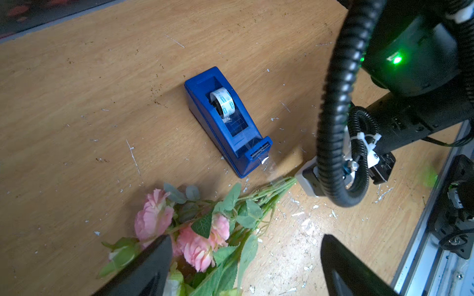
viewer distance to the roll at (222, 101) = 22.6cm
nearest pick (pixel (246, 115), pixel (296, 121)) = Pixel (246, 115)
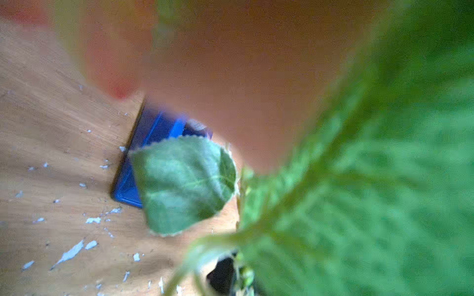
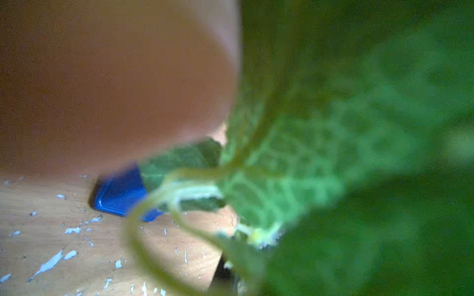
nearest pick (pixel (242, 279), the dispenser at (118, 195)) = Pixel (242, 279)
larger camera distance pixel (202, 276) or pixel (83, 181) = Pixel (202, 276)
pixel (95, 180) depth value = 14.6cm
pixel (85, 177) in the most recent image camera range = 13.9cm
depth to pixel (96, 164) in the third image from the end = 24.2cm
